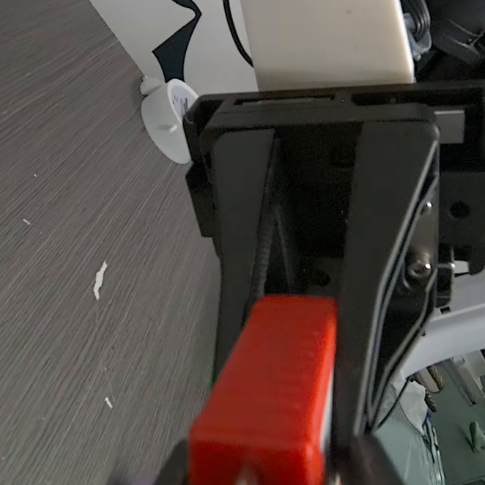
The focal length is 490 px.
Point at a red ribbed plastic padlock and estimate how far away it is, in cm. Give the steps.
Pixel: (262, 422)
Opposite edges: (189, 470), (328, 469)
Size in the image = √((328 − 189)² + (470 − 469)²) = 139 px
Actual size ≈ 2.2 cm
Distance from the camera = focal length × actual size / size in the image = 490 × 2.2 / 139 = 7.8 cm
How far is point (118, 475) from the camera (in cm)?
33.6
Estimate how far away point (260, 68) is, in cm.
14.8
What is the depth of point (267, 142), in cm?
14.3
